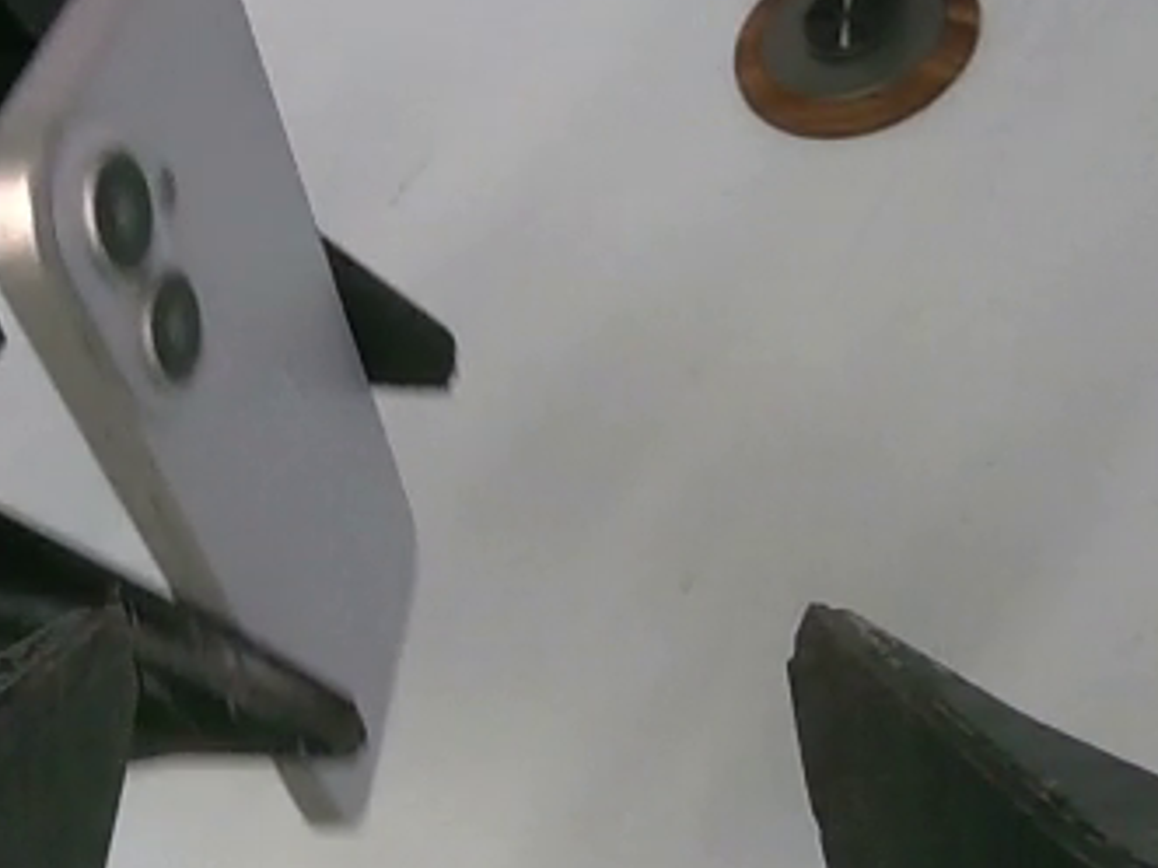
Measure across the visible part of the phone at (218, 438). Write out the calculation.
True size ≈ 12.7 cm
Edge pixels: (72, 0), (345, 820)
Size in pixels = sqrt((345 - 72)^2 + (820 - 0)^2) = 864 px
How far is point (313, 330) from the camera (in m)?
0.222
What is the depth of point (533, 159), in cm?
58.3
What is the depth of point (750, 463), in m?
0.473
